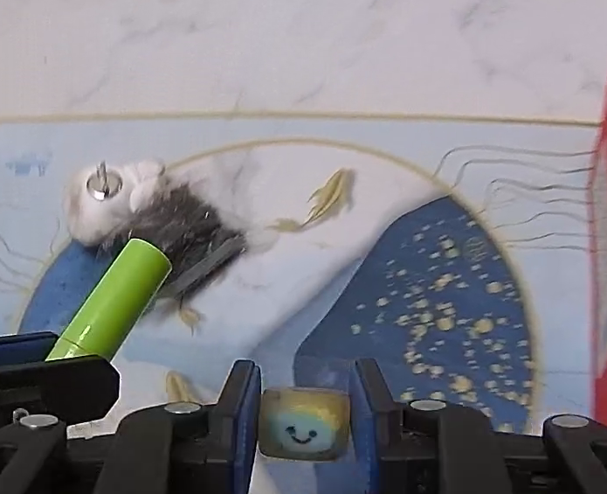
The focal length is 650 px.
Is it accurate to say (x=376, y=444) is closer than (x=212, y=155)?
Yes

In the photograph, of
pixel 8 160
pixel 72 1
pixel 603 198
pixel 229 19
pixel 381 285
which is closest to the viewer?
pixel 603 198

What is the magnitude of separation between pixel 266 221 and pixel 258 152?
0.159ft

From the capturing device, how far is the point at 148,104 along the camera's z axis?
39.3 cm

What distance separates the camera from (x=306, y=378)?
274 millimetres

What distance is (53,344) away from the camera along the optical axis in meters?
0.187

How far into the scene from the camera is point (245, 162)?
351mm

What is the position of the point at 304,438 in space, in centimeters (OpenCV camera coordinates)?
(0.0, 4.0, 13.1)

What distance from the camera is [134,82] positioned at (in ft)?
1.342

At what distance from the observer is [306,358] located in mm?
279

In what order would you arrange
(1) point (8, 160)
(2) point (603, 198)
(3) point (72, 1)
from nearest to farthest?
1. (2) point (603, 198)
2. (1) point (8, 160)
3. (3) point (72, 1)

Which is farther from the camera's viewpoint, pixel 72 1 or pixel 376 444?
pixel 72 1

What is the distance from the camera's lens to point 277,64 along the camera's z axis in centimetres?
39.7

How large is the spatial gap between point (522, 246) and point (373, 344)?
85mm

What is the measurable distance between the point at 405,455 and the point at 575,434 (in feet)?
0.085

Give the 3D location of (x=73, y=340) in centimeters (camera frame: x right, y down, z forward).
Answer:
(-6.7, 2.8, 18.2)

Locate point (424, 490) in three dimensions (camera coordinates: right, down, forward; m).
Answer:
(0.019, 0.038, 0.095)

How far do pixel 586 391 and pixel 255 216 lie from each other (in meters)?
0.179

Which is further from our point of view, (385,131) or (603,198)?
(385,131)

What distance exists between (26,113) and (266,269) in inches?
8.81

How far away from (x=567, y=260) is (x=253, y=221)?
0.504 ft

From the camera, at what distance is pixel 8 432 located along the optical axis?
0.285ft

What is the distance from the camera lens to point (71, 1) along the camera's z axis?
0.489m
